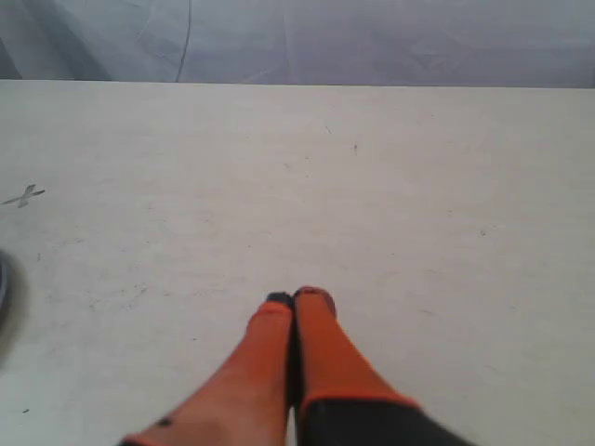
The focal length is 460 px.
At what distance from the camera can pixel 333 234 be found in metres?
0.403

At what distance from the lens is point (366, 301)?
1.110ft

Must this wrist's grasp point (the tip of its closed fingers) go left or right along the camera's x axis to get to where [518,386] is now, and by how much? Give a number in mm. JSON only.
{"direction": "right", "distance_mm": 133}

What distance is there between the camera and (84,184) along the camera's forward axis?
0.504 metres

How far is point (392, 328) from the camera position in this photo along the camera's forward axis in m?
0.317

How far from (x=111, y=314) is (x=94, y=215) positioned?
14.3 centimetres

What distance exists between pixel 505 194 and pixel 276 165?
23.1cm

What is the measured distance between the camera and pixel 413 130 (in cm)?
54.6

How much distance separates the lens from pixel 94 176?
51.7 cm

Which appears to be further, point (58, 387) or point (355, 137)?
point (355, 137)

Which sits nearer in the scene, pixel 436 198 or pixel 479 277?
pixel 479 277

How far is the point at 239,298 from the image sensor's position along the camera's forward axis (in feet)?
1.150

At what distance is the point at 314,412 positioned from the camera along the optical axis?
68 millimetres

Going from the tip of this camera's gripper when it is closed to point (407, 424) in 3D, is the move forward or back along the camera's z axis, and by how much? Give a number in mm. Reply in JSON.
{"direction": "back", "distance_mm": 56}

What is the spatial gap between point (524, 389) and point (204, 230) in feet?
0.913

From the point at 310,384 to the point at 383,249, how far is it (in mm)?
313

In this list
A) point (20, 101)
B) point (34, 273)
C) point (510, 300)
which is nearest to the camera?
point (510, 300)

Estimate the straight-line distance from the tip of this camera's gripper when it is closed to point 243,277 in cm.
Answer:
25.3

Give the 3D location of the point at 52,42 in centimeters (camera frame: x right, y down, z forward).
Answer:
(-50.0, -33.3, 94.9)

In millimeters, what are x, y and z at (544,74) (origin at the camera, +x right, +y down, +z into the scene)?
(375, -196, 700)

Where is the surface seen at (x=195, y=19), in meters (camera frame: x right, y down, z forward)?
(-0.179, -0.328, 0.820)

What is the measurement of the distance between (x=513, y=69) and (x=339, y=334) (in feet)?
2.397

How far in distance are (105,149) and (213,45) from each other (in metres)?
0.359

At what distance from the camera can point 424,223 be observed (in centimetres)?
40.5

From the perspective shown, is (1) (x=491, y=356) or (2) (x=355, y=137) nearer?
(1) (x=491, y=356)

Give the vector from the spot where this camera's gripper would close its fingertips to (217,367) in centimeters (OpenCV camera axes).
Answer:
(-5.2, 7.6, 18.4)

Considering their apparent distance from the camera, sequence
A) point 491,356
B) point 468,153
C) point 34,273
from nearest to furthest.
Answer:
1. point 491,356
2. point 34,273
3. point 468,153
